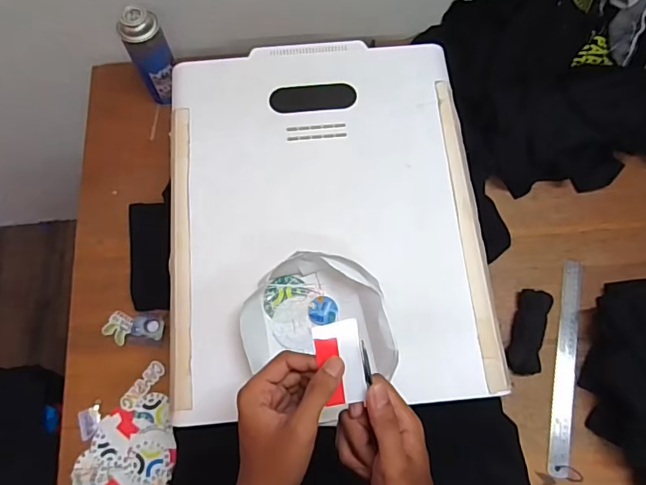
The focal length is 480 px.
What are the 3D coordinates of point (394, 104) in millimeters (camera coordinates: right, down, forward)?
(100, -194, 674)

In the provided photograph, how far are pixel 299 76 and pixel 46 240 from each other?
4.405 feet

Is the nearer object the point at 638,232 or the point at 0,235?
the point at 638,232

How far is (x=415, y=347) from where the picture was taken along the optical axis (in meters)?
0.555

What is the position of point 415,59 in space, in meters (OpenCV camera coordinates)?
(0.135, -0.268, 0.698)

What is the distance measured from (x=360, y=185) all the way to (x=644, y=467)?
0.549m

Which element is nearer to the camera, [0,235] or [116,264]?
[116,264]

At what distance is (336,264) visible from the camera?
1.833 feet

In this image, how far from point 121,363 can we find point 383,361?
0.423 m

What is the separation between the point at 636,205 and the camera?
0.833 meters

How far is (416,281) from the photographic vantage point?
0.582 metres

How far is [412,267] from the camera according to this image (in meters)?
0.589

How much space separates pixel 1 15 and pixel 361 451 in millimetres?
1762

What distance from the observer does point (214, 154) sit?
0.651 meters

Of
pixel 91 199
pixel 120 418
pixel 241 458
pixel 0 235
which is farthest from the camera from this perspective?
pixel 0 235

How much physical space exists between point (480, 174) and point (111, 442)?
710 millimetres

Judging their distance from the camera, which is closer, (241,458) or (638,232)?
(241,458)

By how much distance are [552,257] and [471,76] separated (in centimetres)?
34.1

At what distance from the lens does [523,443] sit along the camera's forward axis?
702 mm

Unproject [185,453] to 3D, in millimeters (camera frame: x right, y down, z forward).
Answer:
(-181, 278, 631)

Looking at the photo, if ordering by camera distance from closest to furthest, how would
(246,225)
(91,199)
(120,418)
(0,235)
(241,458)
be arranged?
(241,458) < (246,225) < (120,418) < (91,199) < (0,235)

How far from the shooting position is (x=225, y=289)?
592 mm

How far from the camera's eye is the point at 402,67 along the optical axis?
27.21 inches
